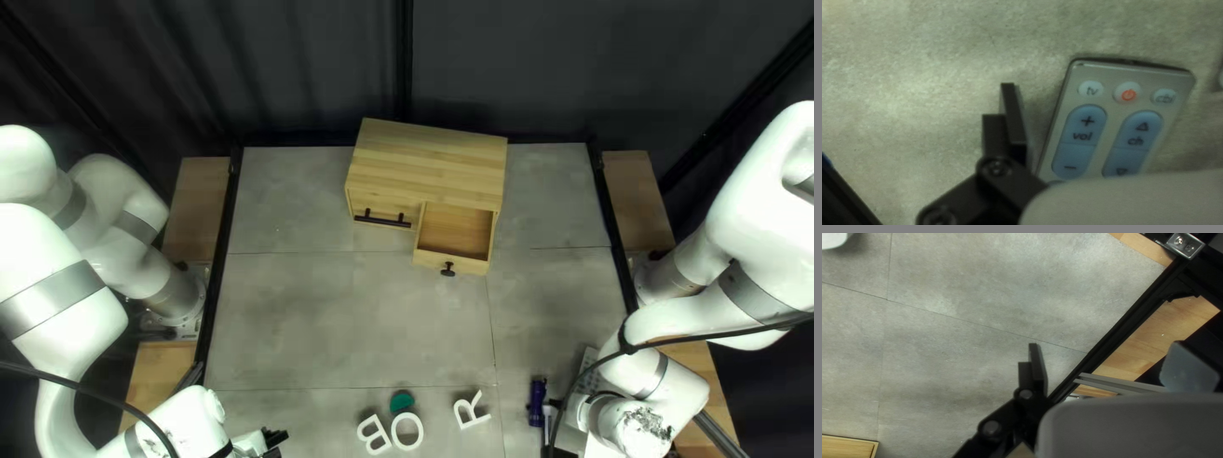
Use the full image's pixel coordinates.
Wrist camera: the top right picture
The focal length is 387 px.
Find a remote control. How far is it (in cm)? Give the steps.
Pixel: (1121, 122)
Endpoints: (1055, 108), (1162, 139)
Apparent size = √((1162 − 1055)² + (139 − 108)²) = 111 px
Physical size ≈ 4.8 cm
Depth = focal length × physical size / apparent size = 387 × 4.8 / 111 = 16.7 cm
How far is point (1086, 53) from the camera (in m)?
0.16
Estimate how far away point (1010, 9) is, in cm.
14.9
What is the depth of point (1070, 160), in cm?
17.0
